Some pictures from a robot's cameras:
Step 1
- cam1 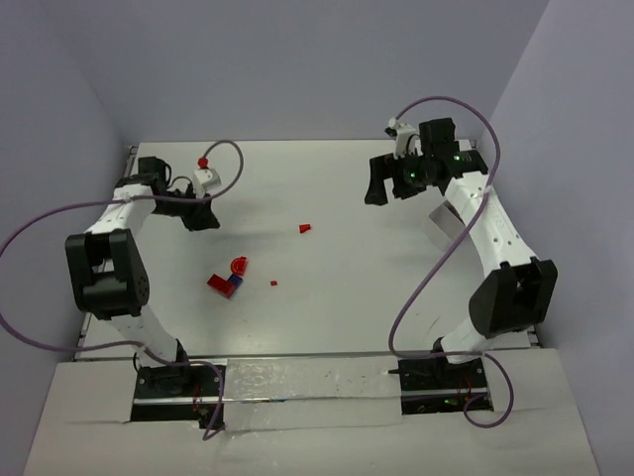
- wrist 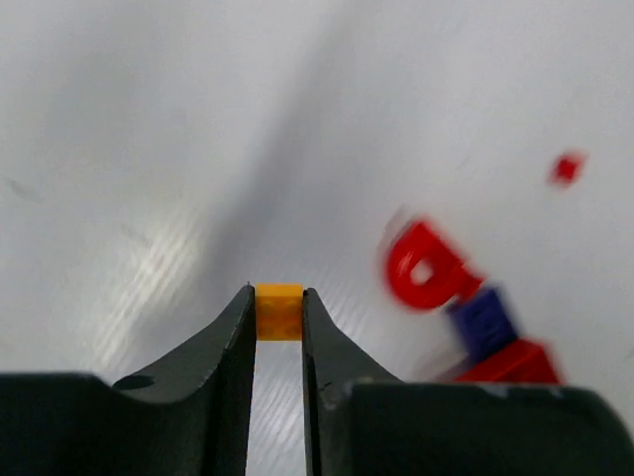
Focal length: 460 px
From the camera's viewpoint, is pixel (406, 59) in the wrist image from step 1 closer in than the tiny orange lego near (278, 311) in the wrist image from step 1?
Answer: No.
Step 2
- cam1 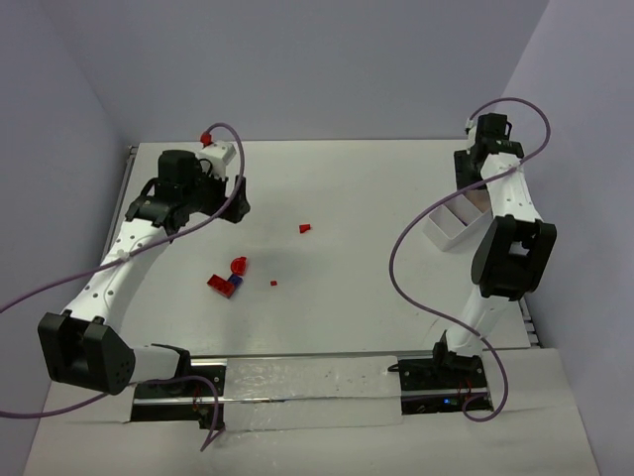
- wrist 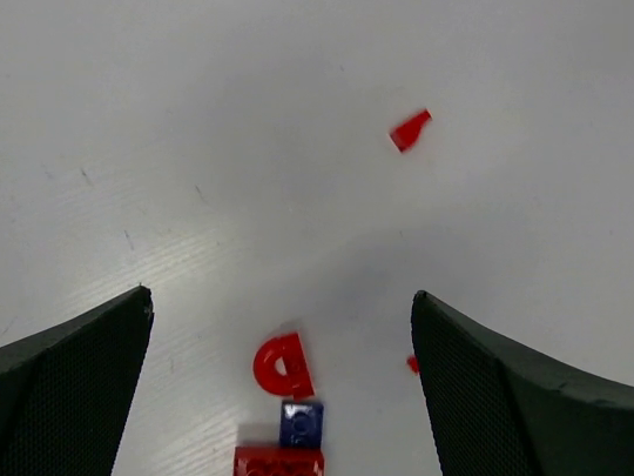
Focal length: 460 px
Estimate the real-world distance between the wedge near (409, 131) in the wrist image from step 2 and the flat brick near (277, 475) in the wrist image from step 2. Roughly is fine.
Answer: 28 cm or so.
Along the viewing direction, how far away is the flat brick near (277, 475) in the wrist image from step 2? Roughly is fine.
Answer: It's 32 cm away.
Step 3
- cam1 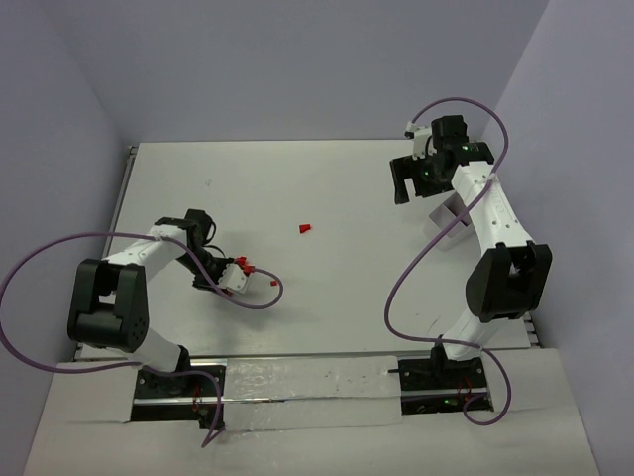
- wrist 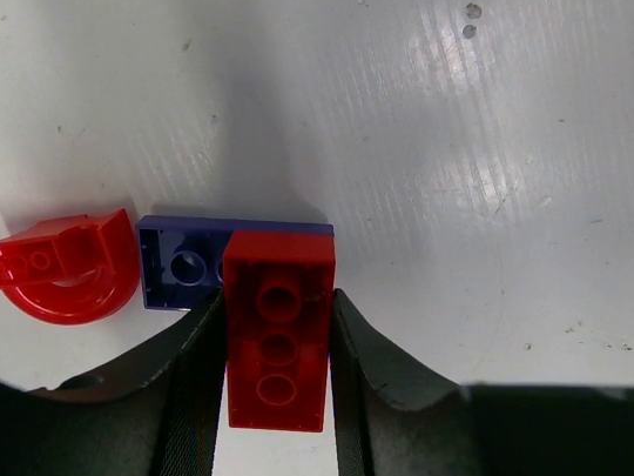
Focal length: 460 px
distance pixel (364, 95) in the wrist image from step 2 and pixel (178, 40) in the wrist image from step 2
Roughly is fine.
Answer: Roughly 16 cm.
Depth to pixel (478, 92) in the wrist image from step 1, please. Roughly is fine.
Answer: Estimated at 29 cm.
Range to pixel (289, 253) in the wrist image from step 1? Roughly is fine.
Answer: Estimated at 26 cm.
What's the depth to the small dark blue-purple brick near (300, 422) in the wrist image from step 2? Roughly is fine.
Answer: 34 cm or so.
